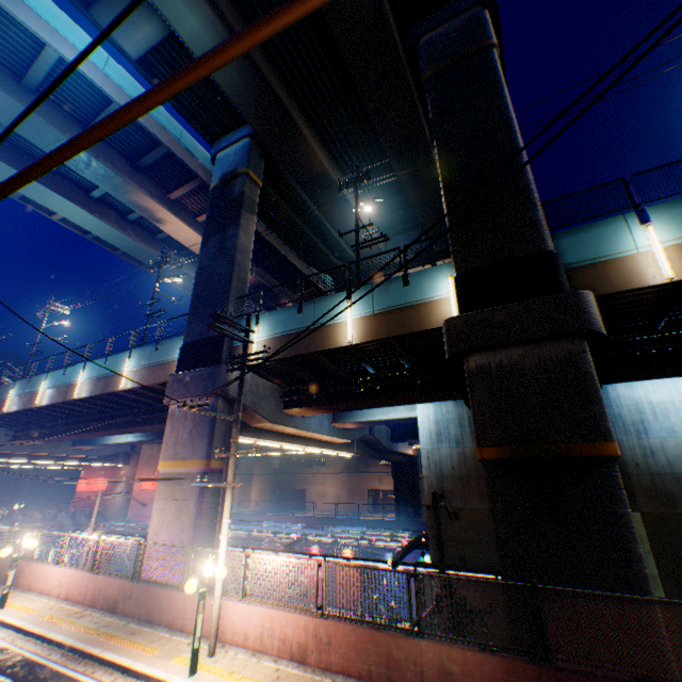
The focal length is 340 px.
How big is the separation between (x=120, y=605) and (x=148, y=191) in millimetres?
24412

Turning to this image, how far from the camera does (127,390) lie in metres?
21.4

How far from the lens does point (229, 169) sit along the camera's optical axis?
2161 cm

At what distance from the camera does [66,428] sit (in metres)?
28.3

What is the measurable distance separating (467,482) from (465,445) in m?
1.83

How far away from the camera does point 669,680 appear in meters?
5.68

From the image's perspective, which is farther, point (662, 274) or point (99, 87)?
point (99, 87)

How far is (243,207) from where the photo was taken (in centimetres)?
1991

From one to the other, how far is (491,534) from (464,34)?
77.6ft

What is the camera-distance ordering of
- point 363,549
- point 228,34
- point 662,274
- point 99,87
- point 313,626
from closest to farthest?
point 313,626
point 662,274
point 228,34
point 99,87
point 363,549

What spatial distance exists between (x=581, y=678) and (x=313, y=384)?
13.4 metres

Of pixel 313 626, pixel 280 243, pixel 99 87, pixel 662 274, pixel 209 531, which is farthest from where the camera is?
pixel 280 243

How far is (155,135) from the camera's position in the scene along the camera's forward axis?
21.6 metres

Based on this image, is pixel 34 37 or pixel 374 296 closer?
pixel 374 296

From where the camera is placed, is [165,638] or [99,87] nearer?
[165,638]

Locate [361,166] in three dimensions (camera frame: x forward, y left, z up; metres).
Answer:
(25.38, -1.55, 12.97)

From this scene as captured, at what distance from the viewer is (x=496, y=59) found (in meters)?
14.5

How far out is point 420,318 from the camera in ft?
41.7

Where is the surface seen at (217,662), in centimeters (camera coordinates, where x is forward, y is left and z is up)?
(859, 310, -809)

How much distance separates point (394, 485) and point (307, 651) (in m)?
34.0

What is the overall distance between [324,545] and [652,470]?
88.4ft

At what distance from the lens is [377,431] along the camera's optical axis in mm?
29812

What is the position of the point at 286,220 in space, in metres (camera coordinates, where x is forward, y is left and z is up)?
(26.73, 4.30, 9.48)
